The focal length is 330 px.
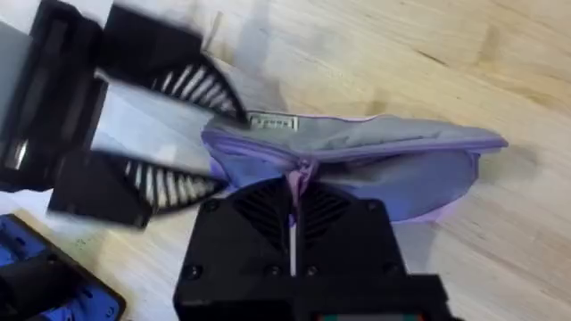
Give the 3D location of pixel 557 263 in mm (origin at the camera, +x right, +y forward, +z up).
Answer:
(225, 274, -91)

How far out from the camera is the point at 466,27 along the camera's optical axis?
0.970 ft

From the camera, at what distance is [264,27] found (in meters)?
0.340

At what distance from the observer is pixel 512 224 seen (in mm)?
283

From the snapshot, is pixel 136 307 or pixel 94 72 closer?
pixel 94 72

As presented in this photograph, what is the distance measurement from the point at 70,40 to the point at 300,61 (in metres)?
0.194

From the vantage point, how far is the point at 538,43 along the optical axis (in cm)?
28.2

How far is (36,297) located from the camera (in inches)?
13.21

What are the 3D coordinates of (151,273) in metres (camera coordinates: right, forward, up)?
(-0.153, 0.362, -0.131)

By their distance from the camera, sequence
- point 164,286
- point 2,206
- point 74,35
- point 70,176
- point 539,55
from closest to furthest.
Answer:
1. point 70,176
2. point 74,35
3. point 539,55
4. point 164,286
5. point 2,206

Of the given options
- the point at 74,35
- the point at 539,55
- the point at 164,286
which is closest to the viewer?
the point at 74,35

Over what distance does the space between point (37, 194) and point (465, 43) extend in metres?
0.503

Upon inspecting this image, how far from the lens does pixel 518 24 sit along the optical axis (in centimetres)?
28.6

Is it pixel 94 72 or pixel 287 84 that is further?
pixel 287 84

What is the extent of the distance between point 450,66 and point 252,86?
0.190 meters

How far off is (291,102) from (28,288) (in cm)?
32.8

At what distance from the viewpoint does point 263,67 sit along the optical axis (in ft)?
1.111

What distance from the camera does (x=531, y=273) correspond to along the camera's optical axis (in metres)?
0.278

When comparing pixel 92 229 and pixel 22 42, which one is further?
pixel 92 229

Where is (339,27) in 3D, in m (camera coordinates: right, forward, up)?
(0.049, 0.322, 0.127)

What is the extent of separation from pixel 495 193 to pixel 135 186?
28.7 centimetres

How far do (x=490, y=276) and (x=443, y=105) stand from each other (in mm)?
157

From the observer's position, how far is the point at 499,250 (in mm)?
285
